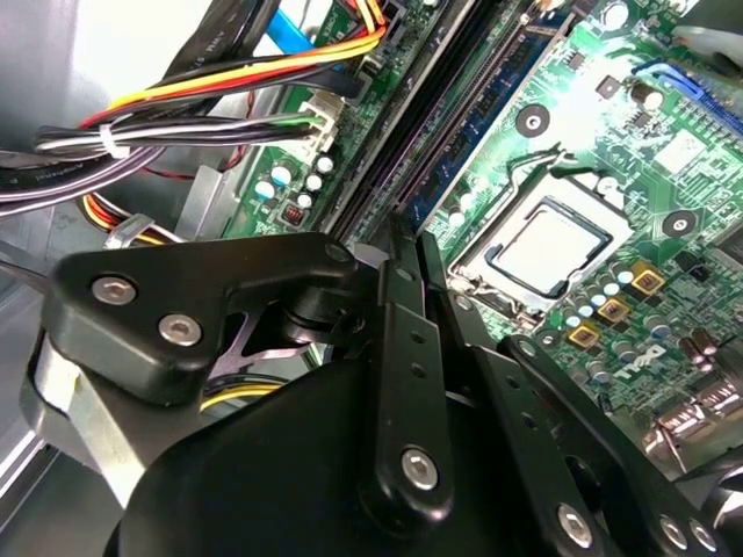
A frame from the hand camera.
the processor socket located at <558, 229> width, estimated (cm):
5.7
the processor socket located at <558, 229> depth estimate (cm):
18.3
